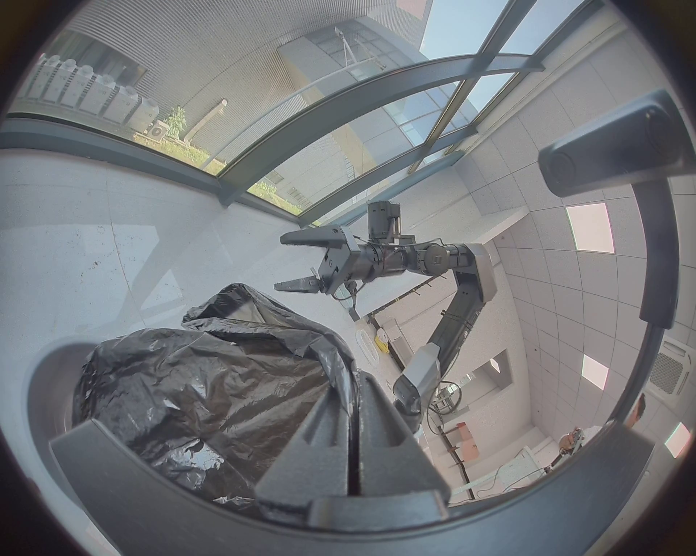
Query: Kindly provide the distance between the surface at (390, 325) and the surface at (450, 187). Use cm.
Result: Approx. 271.5cm.
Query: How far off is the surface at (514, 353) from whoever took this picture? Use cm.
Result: Approx. 325.6cm.
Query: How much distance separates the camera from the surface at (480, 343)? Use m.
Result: Approx. 3.301m.
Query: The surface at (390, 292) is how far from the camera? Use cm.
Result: Approx. 239.6cm.
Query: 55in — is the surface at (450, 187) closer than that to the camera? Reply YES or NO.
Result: NO.
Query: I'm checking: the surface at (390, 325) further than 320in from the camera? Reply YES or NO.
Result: NO.
